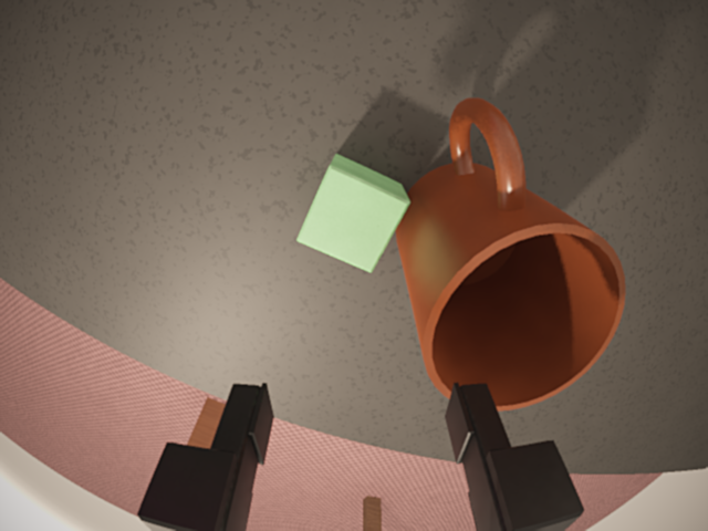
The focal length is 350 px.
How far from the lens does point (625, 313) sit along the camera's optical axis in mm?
228

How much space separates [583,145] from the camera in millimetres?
174

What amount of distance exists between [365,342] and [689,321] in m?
0.335

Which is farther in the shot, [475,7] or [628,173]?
[628,173]

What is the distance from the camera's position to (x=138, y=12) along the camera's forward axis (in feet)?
0.465

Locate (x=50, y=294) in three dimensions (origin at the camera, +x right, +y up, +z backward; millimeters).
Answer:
(-280, -27, -233)

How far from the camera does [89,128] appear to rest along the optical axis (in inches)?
6.81

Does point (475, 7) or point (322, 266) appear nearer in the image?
point (475, 7)

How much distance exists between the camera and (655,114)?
0.158m

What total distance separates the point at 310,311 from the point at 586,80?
0.765 feet

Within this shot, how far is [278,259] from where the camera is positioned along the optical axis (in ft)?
0.698

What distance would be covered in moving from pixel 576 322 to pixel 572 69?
0.146 m

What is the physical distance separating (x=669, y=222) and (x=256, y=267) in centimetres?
31.3

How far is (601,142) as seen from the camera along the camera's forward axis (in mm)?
172

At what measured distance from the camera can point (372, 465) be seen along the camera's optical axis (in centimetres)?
182.3

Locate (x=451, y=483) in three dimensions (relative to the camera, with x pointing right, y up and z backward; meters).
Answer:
(0.656, -1.465, -1.949)
